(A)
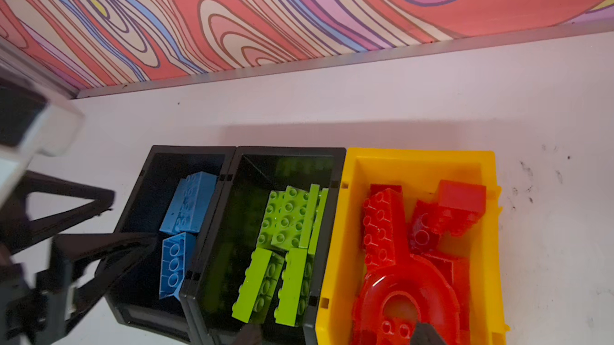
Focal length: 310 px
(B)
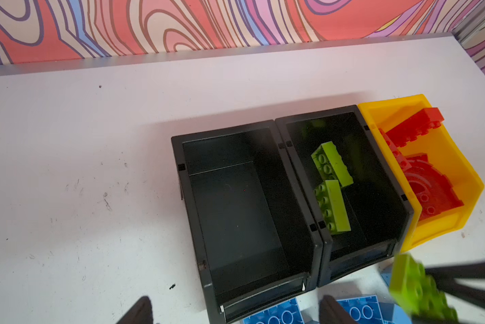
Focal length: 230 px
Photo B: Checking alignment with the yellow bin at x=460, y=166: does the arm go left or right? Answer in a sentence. It's right for the yellow bin at x=460, y=166.
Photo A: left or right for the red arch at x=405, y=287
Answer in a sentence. For the red arch at x=405, y=287, it's right.
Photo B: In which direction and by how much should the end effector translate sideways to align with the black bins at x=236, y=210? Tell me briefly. 0.4 centimeters to the right.
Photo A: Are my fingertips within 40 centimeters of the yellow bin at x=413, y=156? Yes
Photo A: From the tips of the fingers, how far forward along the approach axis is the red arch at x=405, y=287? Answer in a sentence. That'd be 11.6 centimeters.
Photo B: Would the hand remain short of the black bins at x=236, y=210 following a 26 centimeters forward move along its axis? No
